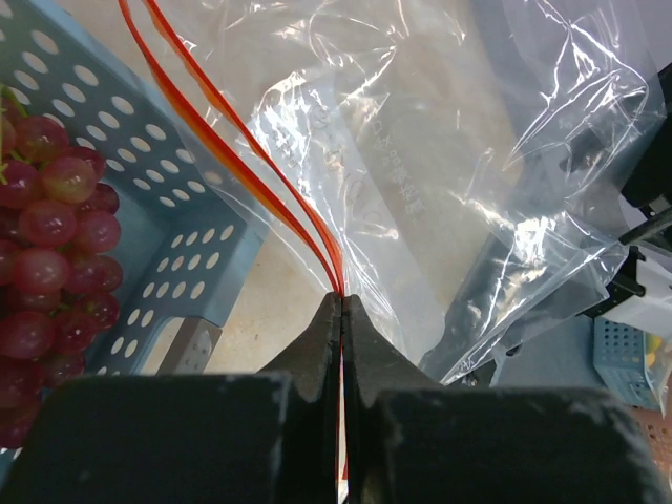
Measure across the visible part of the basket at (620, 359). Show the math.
Real span ~ 8.6 cm
Opposite edges: (598, 370), (645, 360)
Span in the image = sqrt((645 - 598)**2 + (370 - 360)**2) = 48 px
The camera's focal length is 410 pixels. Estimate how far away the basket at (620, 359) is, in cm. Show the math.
Distance from the camera = focal length * real span / span in the image = 410 * 8.6 / 48 = 73.5 cm
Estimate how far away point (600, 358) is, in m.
0.817
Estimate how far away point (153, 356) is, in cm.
18.8
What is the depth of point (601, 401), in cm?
3.3
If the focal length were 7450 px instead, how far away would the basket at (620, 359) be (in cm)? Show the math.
Distance from the camera = focal length * real span / span in the image = 7450 * 8.6 / 48 = 1334.8 cm
